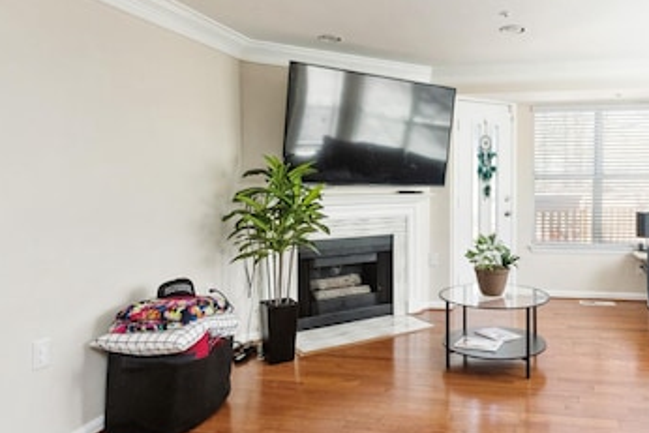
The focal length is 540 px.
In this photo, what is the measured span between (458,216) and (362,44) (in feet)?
6.65

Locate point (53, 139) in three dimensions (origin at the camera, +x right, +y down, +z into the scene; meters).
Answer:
(-1.20, -0.35, 2.77)

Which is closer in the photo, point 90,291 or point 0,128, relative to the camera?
point 0,128

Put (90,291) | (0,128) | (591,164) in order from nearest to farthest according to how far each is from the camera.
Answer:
1. (0,128)
2. (90,291)
3. (591,164)

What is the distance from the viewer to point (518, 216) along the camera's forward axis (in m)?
5.65

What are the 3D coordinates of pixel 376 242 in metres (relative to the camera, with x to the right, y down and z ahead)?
(0.50, 0.24, 4.92)

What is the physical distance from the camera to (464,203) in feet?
17.5

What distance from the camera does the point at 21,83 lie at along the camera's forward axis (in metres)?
2.62

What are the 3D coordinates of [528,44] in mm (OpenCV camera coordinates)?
(1596, -1350, 3965)

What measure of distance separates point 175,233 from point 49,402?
1.18 metres

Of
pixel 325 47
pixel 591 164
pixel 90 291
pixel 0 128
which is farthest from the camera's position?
pixel 591 164

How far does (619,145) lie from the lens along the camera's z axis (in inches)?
209

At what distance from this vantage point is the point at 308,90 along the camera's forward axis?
13.6ft

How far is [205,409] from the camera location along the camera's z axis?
301 cm

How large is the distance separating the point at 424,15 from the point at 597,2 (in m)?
1.08

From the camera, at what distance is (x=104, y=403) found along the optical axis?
122 inches

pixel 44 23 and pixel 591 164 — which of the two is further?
pixel 591 164

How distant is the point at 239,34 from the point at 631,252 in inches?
171

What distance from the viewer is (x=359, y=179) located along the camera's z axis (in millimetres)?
4560

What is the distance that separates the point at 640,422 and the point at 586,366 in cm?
86

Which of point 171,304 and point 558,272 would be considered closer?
point 171,304

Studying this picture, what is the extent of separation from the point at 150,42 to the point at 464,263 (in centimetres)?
343

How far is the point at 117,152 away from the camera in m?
3.13
